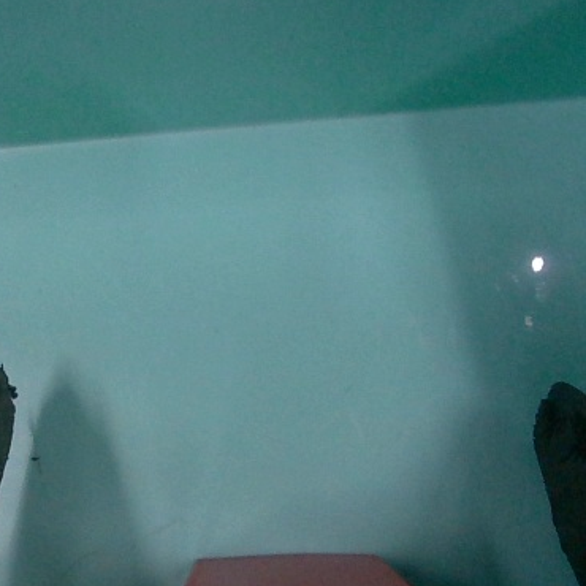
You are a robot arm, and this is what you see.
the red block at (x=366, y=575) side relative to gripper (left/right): right
